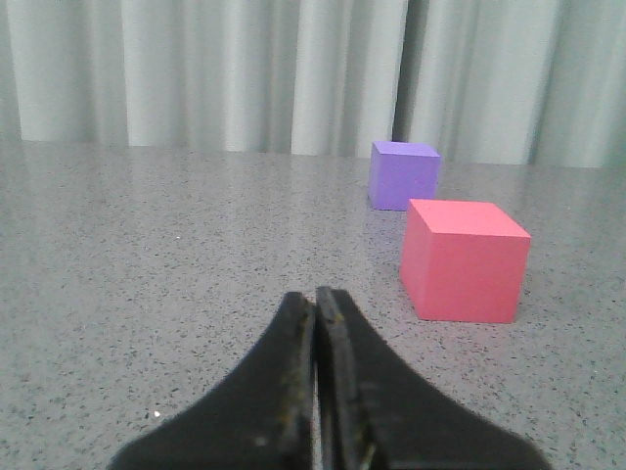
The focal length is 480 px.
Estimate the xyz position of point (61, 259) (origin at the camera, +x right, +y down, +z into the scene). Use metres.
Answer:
(-0.183, 0.034, 0.351)

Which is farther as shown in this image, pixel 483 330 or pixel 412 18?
pixel 412 18

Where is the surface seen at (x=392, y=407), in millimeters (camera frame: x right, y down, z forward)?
(11, 27, 68)

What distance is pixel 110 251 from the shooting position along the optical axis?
36.9 cm

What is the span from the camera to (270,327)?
0.331ft

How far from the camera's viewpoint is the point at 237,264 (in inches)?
14.15

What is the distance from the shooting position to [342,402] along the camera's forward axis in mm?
81

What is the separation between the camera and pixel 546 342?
11.41 inches

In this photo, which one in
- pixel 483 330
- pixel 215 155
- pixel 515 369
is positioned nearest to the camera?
pixel 515 369

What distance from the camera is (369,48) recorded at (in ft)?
2.204

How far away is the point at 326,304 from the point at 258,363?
0.106 ft

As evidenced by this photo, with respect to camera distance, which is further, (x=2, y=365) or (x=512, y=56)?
(x=512, y=56)

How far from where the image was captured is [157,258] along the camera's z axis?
1.181ft

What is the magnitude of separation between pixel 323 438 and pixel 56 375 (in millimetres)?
188

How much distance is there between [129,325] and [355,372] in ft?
0.767

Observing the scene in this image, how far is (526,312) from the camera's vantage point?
0.321 meters

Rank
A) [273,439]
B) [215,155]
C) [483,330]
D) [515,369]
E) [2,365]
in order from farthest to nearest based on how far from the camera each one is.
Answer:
[215,155] > [483,330] > [515,369] > [2,365] > [273,439]

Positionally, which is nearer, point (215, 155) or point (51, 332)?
point (51, 332)

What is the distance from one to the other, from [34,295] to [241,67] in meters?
0.446

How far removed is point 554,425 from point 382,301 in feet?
0.403

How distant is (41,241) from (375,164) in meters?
0.312

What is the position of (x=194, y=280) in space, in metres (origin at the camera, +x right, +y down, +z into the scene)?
(-0.083, 0.047, 0.333)

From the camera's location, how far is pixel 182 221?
0.433 m
